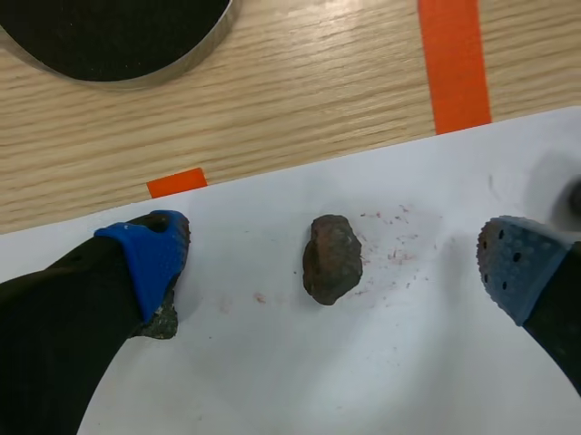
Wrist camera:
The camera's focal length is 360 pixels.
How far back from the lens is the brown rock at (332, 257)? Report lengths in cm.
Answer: Around 11.1 cm
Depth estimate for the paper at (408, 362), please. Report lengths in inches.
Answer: Around 5.6 in
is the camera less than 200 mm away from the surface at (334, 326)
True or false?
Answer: True
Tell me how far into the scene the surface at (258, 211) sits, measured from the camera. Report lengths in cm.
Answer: Around 12.8 cm
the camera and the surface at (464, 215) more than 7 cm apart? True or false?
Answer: True
